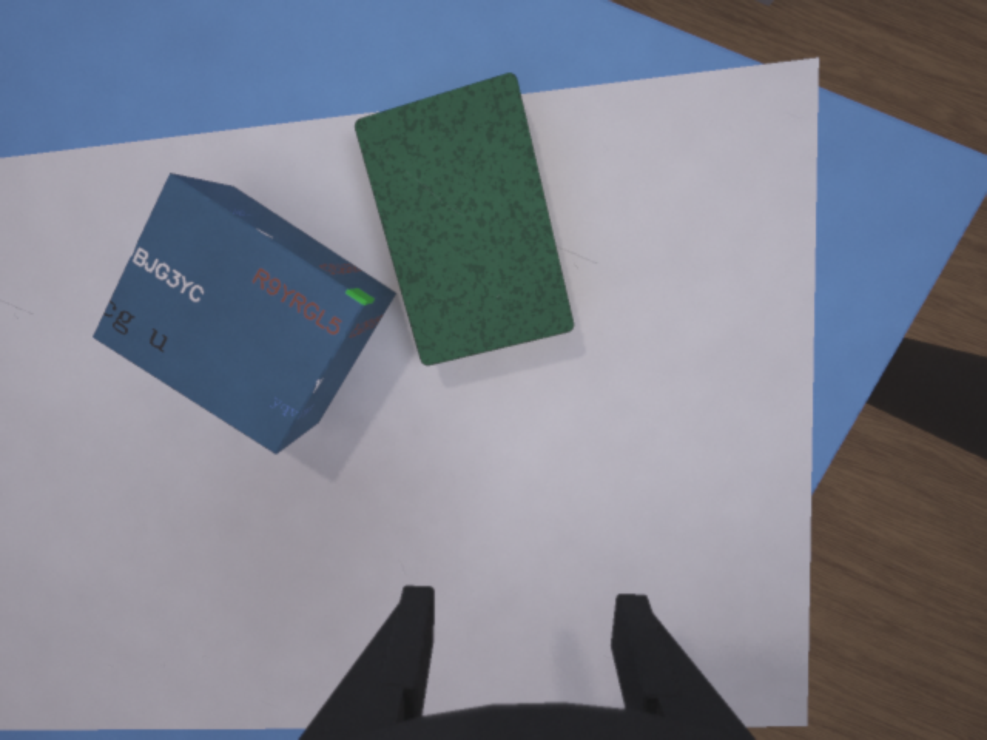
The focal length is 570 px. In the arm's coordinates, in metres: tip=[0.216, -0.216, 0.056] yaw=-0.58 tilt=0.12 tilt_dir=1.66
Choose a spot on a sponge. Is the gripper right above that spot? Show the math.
Sponge: at (466, 221)
Going straight down, the gripper lands at: (535, 424)
Error right in the image ~ -0.030 m
Error up in the image ~ 0.087 m
Image right, in the arm's axes = (cos(yaw), sin(yaw)) = (cos(-0.58), sin(-0.58)) = (0.836, -0.548)
Image up, in the arm's axes = (-sin(yaw), cos(yaw)) = (0.548, 0.836)
Move = error right * image right + error up * image up = -0.030 * (0.836, -0.548) + 0.087 * (0.548, 0.836) = (0.023, 0.089) m
Goal = tip + move = (0.216, -0.216) + (0.023, 0.089) = (0.239, -0.127) m
Length of the move = sqrt(0.023**2 + 0.089**2) = 0.092 m
Lined up (within 0.02 m)? 0.092 >= 0.02, so no
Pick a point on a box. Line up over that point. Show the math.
Box: at (241, 310)
Going straight down, the gripper lands at: (535, 424)
Error right in the image ~ -0.111 m
Error up in the image ~ 0.051 m
Image right, in the arm's axes = (cos(yaw), sin(yaw)) = (cos(-0.58), sin(-0.58)) = (0.836, -0.548)
Image up, in the arm's axes = (-sin(yaw), cos(yaw)) = (0.548, 0.836)
Move = error right * image right + error up * image up = -0.111 * (0.836, -0.548) + 0.051 * (0.548, 0.836) = (-0.065, 0.103) m
Goal = tip + move = (0.216, -0.216) + (-0.065, 0.103) = (0.151, -0.113) m
Length of the move = sqrt((-0.065)**2 + 0.103**2) = 0.122 m
Lined up already (within 0.02 m)? 0.122 >= 0.02, so no
